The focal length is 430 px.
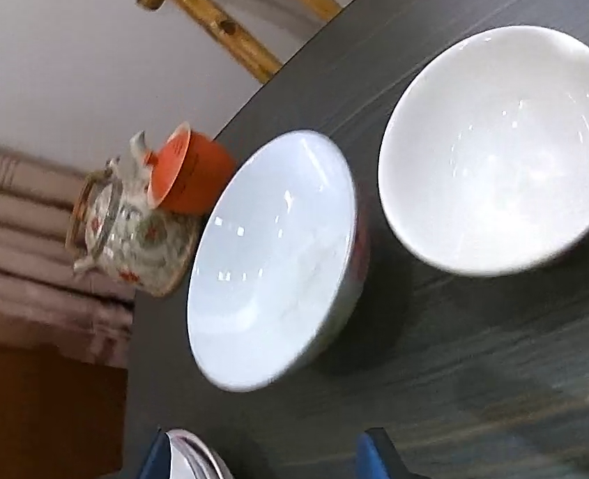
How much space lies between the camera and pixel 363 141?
11.48 inches

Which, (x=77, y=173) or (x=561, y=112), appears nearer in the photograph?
(x=561, y=112)

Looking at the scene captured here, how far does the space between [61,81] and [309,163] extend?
64.3cm

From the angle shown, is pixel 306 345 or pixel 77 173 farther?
pixel 77 173

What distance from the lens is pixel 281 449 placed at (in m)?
0.25

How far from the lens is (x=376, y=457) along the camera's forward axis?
0.09 m

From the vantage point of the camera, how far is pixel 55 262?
788 mm

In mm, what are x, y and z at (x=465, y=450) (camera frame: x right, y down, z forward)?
(77, 88, 160)

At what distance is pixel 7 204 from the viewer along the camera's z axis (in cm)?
76.7

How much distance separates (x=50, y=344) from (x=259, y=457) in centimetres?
76.9

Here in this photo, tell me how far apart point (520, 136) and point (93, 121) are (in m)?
0.78

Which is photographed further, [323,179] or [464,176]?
[323,179]

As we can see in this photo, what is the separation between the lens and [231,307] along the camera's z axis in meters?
0.28

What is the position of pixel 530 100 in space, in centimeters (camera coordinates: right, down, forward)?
(10.5, -6.7, 16.6)

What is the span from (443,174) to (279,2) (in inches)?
19.75

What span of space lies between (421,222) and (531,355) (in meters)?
0.07

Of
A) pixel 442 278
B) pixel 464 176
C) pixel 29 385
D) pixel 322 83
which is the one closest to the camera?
pixel 464 176

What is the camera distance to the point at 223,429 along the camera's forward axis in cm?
30.2

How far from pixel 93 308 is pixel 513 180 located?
2.763 ft

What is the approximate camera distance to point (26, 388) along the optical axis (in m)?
0.81

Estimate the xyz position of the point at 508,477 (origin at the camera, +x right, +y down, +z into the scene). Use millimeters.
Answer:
(91, 92, 140)

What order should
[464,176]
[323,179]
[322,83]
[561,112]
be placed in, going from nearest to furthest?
[561,112], [464,176], [323,179], [322,83]

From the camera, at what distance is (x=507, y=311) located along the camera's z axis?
0.17m
